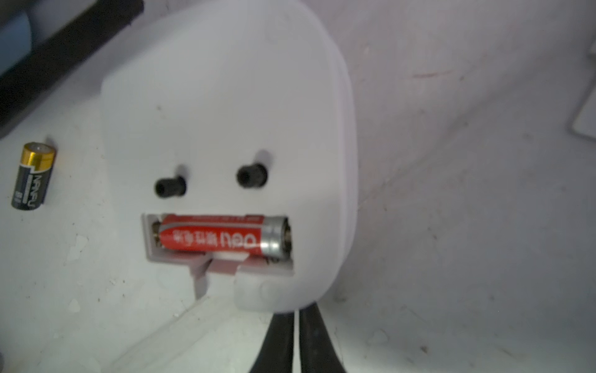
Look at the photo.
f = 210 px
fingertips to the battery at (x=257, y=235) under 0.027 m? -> No
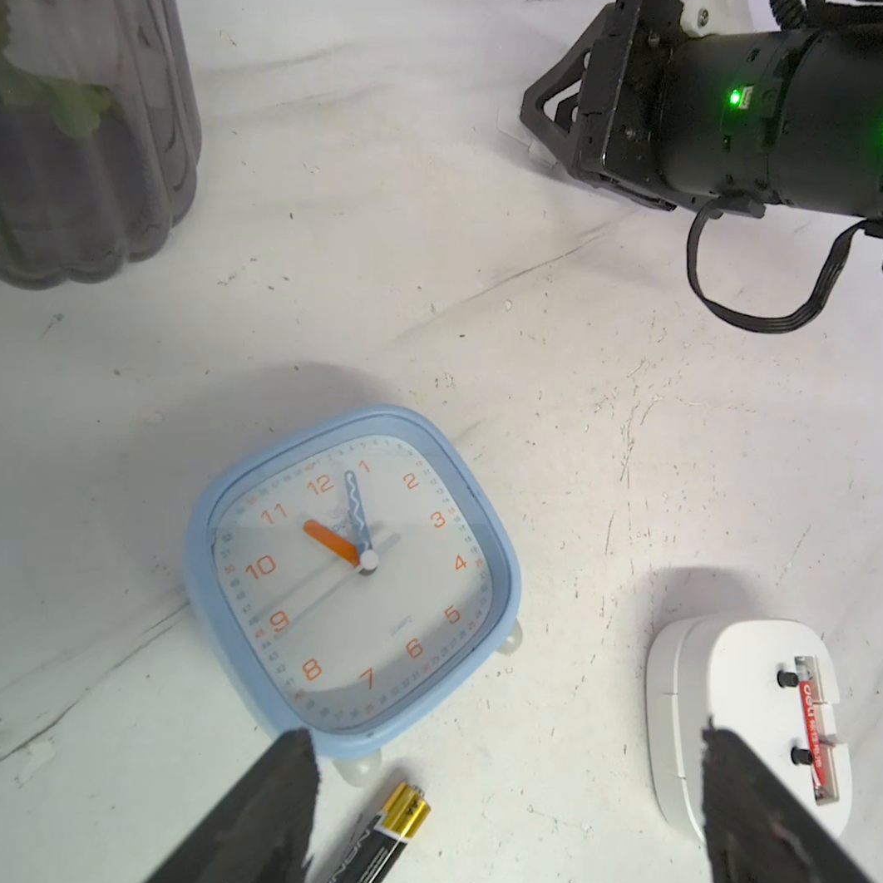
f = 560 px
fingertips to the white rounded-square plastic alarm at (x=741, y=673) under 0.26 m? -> Yes
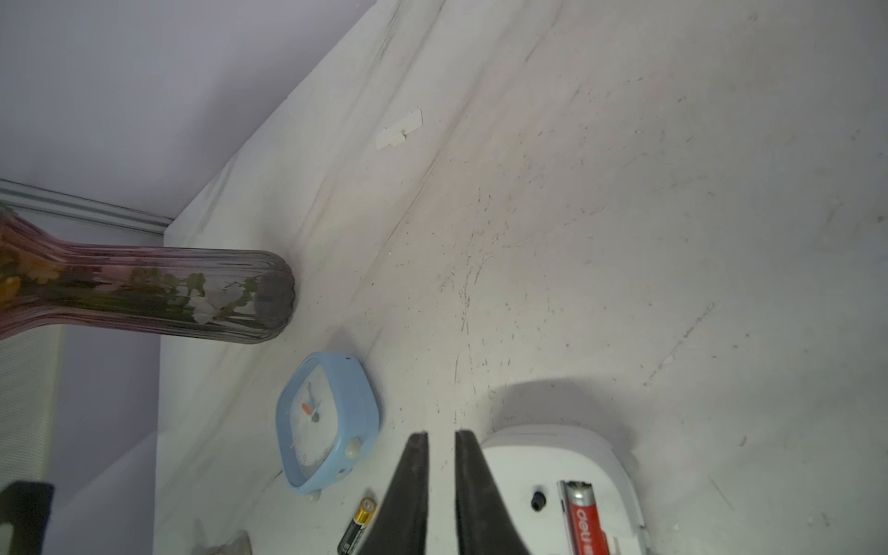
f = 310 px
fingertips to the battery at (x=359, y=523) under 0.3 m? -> Yes
